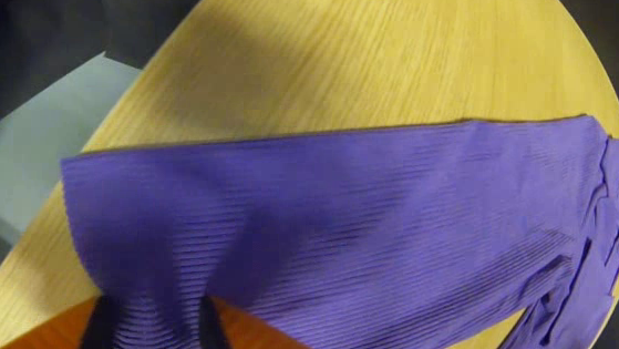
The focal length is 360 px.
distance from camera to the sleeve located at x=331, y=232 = 5.8 inches
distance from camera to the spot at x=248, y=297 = 5.1 inches
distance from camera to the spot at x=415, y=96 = 7.0 inches
